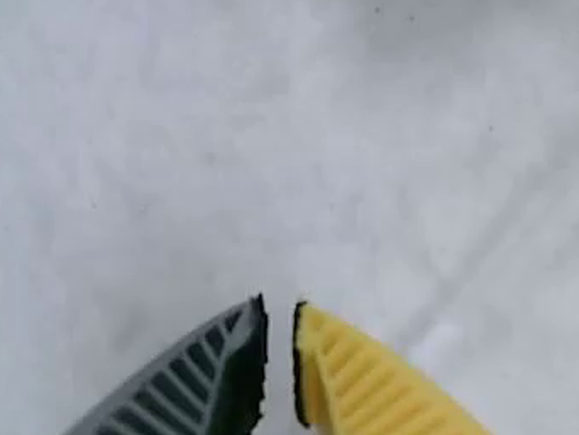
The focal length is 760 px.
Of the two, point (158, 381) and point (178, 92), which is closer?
point (158, 381)

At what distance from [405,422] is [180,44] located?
12.6cm

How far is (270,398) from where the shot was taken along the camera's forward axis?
0.168m

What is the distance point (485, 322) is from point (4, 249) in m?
0.140

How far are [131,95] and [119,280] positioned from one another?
0.049m

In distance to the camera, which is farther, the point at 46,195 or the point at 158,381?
the point at 46,195

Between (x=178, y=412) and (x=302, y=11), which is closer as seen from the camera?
(x=178, y=412)

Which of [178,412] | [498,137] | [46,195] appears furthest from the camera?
[46,195]

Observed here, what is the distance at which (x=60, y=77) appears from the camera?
219mm

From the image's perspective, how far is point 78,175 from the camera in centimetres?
20.9

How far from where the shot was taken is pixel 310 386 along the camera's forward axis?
0.393 feet

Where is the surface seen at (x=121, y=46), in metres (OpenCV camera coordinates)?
(-0.045, -0.046, 0.208)

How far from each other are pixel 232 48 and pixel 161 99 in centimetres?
2.4

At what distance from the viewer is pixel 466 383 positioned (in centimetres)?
14.6

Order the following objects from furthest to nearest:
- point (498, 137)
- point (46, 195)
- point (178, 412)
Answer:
point (46, 195), point (498, 137), point (178, 412)

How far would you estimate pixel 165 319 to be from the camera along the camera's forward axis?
7.35 inches

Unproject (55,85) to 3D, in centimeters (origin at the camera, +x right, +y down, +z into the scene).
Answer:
(-6.6, -3.7, 21.9)

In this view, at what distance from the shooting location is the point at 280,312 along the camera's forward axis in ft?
0.557

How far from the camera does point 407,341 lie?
0.503 ft

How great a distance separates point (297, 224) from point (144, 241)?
0.146 ft

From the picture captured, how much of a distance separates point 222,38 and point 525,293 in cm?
9.7

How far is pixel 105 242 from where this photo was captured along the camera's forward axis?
7.89 inches

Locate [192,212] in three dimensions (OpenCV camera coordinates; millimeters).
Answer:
(-24, -1, 187)
